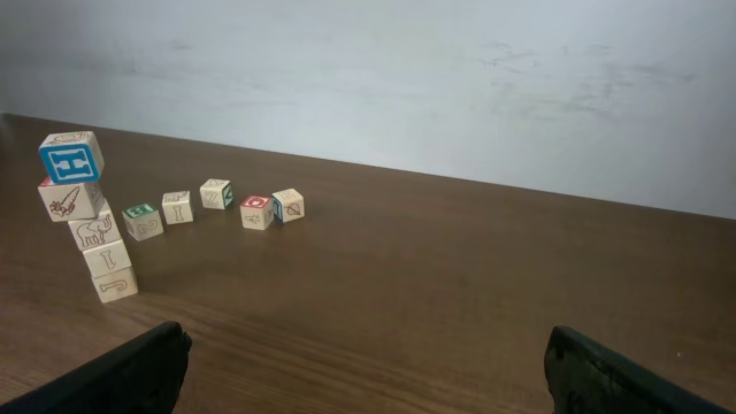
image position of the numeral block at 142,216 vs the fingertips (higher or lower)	Higher.
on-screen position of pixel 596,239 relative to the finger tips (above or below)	Above.
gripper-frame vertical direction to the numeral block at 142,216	Down.
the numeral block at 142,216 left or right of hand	Left.
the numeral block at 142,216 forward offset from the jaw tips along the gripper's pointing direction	30.6 centimetres.
